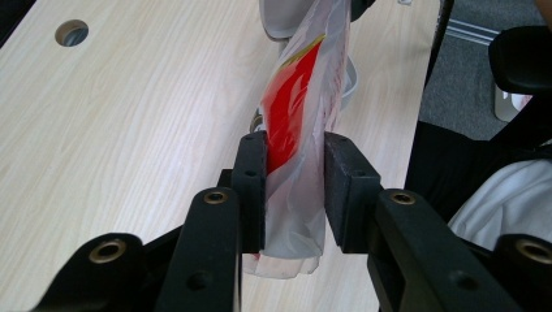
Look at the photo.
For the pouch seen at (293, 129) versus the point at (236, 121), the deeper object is the point at (236, 121).
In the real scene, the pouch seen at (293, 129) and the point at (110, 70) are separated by three hundred ninety-seven millimetres, point to point.
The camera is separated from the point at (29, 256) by three hundred twenty-six millimetres.
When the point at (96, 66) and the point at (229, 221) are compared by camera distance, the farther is the point at (96, 66).
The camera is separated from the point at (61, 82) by three hundred ninety-five millimetres.
